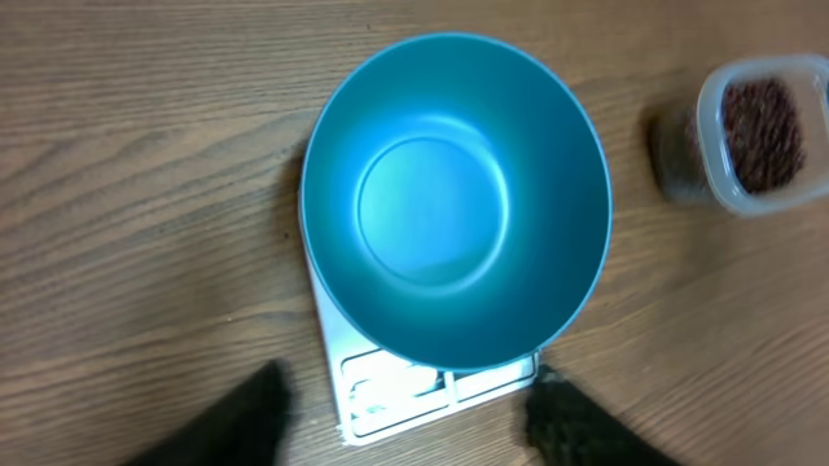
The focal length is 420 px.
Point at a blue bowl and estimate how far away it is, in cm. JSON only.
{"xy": [456, 198], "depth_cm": 27.5}
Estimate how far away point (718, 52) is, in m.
0.415
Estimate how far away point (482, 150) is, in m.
0.279
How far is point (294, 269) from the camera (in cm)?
27.7
